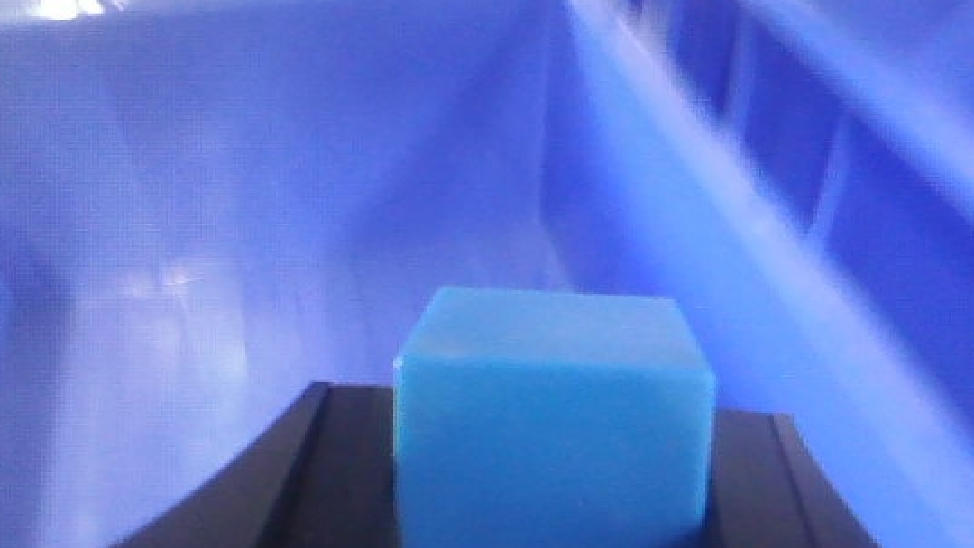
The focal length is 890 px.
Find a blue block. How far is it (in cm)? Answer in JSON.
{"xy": [556, 411], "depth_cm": 9.0}
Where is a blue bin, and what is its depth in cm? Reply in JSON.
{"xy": [244, 154], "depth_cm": 46.4}
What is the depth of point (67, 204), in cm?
45.6
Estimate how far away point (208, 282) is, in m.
0.501
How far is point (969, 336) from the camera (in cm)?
34.8
